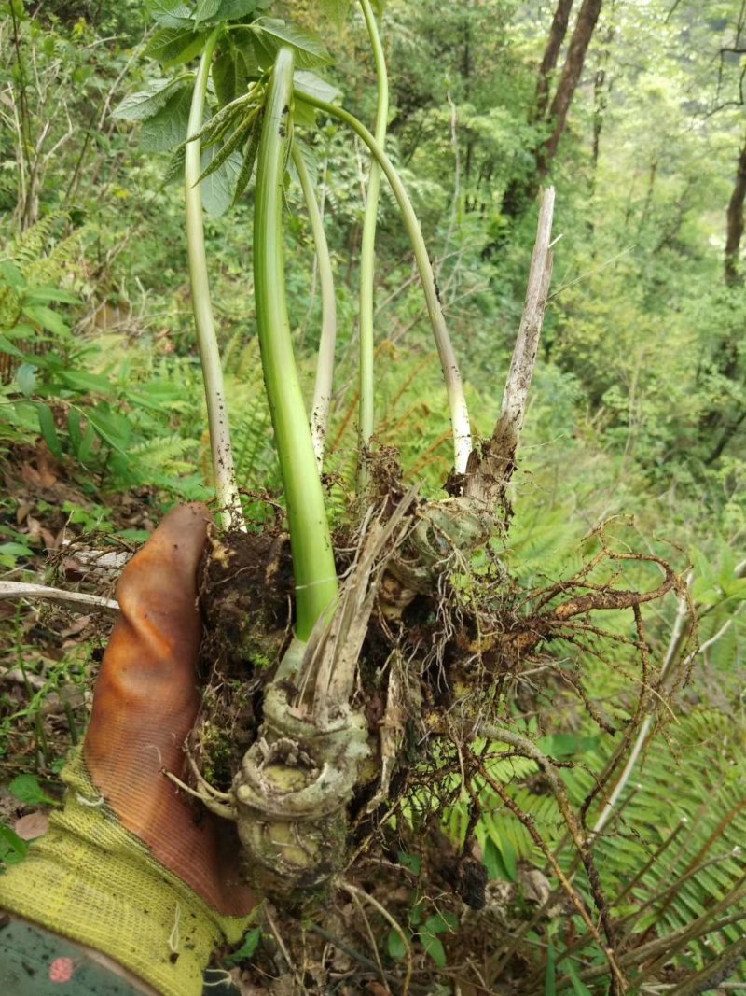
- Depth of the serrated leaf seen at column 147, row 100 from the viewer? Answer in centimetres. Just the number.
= 31
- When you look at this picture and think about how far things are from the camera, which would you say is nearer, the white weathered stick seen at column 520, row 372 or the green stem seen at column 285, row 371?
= green stem
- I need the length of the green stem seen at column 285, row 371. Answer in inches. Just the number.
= 7
